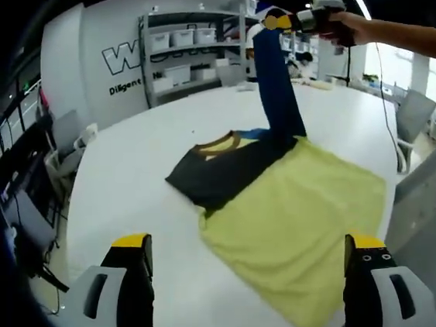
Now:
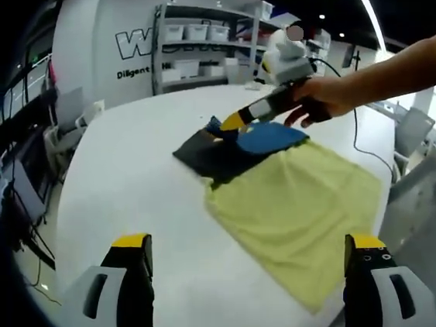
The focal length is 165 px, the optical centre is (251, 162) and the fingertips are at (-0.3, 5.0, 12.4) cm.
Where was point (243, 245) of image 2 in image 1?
[241, 277]
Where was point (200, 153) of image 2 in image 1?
[193, 175]
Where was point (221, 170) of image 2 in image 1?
[215, 193]
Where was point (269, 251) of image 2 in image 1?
[266, 280]
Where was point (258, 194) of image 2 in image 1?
[253, 217]
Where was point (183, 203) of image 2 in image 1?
[179, 235]
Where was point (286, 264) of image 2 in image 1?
[284, 292]
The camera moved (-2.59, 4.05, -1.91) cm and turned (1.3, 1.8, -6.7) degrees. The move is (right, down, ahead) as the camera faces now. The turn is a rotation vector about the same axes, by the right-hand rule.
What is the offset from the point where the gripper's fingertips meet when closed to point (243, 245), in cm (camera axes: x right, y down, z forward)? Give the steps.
In image 1: (241, 277)
Lens distortion: too large to triangulate
Depth by eye ≈ 18.8 cm
Right of the camera ≈ -1.0 cm
Down from the camera ≈ 10.3 cm
From the fingertips = (right, down, depth) - fingertips = (-1.0, 10.3, 18.8) - (-0.3, 5.0, 12.4) = (-0.7, 5.3, 6.4) cm
Is that point where the fingertips would close? no
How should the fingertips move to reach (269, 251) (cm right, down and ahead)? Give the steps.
In image 1: (266, 280)
Lens distortion: too large to triangulate
Depth by eye ≈ 18.2 cm
Right of the camera ≈ 2.2 cm
Down from the camera ≈ 10.9 cm
From the fingertips = (right, down, depth) - fingertips = (2.2, 10.9, 18.2) - (-0.3, 5.0, 12.4) = (2.5, 5.9, 5.8) cm
Is that point where the fingertips would close? no
